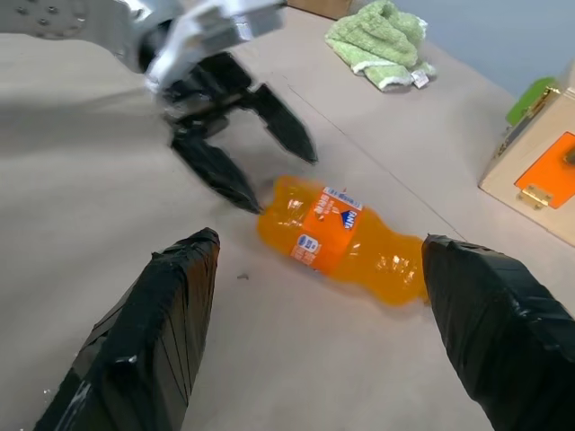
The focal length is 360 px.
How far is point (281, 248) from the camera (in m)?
0.248
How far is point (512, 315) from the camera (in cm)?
6.2
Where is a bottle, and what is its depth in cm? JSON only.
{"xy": [312, 222], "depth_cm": 23.8}
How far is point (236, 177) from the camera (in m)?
0.238
